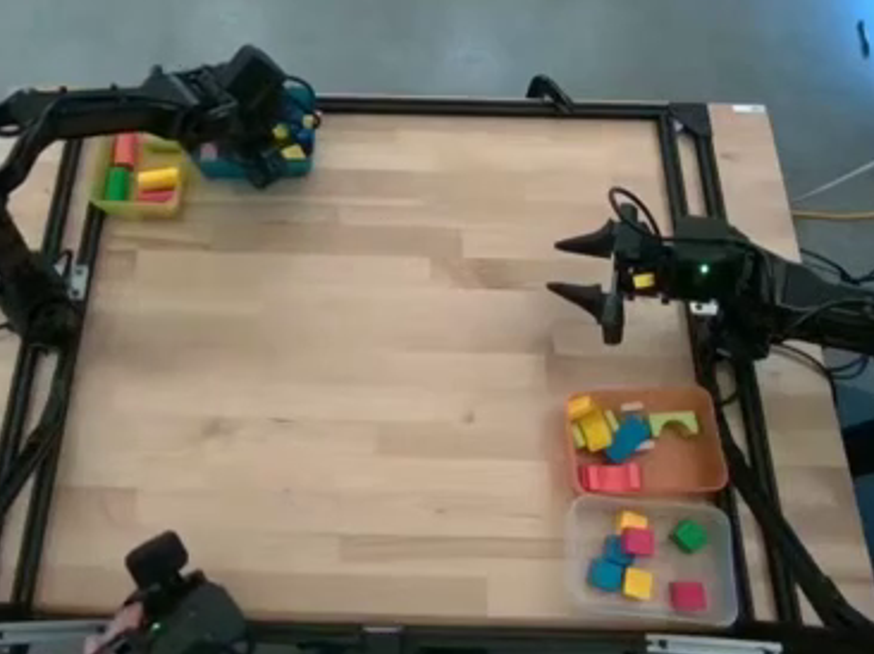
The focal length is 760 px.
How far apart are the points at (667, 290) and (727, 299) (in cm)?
6.6
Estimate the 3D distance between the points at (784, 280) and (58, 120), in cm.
79.4
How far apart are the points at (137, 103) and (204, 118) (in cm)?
7.9
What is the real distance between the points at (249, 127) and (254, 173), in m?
0.07
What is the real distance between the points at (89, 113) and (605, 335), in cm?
62.8
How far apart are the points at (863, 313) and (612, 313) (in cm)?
26.1
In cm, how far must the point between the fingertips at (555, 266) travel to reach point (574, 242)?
4.0
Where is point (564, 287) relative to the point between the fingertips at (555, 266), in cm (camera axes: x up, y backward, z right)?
-2.5, 3.3, 0.4
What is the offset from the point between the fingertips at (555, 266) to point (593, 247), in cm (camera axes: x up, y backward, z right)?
2.5, 0.1, 4.9
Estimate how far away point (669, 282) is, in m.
0.90
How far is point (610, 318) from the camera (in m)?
0.89
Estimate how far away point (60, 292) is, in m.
0.93
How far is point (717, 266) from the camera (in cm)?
82.5
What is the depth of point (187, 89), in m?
0.87
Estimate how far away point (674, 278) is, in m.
0.90
